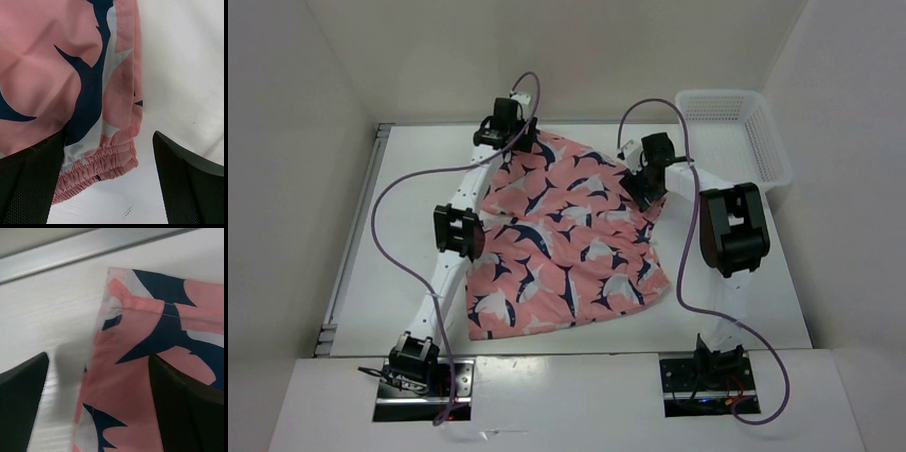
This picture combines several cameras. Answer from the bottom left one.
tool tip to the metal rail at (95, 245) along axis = 7.7 cm.
